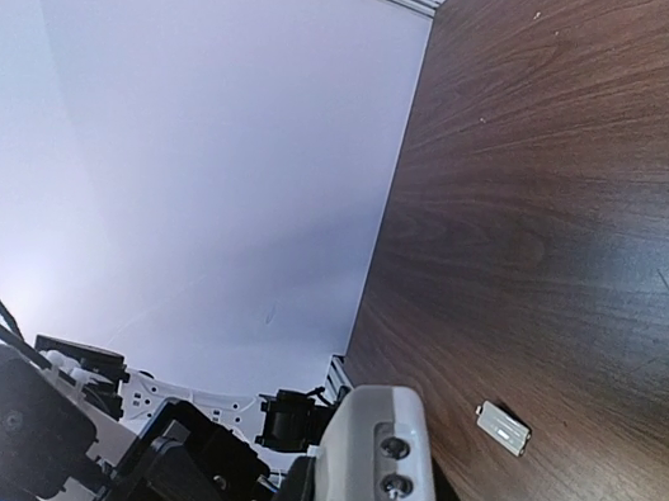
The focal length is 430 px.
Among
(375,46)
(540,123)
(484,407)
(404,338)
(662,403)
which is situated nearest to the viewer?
(662,403)

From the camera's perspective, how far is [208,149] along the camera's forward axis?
73.0cm

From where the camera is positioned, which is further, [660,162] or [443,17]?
[443,17]

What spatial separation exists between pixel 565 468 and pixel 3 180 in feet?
3.084

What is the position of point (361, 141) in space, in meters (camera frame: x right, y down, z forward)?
(0.049, -0.202, 0.779)

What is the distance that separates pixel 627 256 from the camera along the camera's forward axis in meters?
0.232

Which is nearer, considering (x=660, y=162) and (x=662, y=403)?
(x=662, y=403)

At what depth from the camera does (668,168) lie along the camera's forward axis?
0.685 ft

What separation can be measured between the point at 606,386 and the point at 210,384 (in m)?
0.712

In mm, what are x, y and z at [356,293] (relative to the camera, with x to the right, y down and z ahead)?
(40, 81, 803)

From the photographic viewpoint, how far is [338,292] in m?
0.797

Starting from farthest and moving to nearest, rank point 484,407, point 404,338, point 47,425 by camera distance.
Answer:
point 404,338 → point 484,407 → point 47,425

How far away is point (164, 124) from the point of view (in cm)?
71.0

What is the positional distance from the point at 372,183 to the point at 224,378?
0.464 m

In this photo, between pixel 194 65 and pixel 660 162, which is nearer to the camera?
pixel 660 162

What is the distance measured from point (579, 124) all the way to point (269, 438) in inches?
20.15

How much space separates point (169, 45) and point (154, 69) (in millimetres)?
54

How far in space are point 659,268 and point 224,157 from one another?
68.2 centimetres

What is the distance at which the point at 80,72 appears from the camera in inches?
26.20

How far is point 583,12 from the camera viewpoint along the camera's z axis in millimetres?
307

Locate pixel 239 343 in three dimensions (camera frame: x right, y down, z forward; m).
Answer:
(-0.178, 0.172, 0.777)

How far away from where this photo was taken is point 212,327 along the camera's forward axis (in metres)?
0.765

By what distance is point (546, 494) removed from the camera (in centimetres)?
24.0
